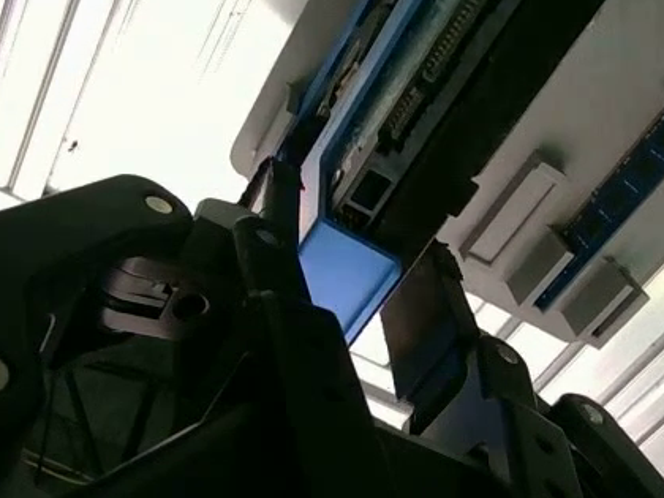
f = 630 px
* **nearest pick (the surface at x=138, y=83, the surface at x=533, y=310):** the surface at x=138, y=83
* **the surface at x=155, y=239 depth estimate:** 101 millimeters
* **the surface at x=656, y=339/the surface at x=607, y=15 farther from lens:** the surface at x=656, y=339
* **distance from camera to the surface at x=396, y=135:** 126 millimeters
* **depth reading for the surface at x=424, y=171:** 129 millimeters
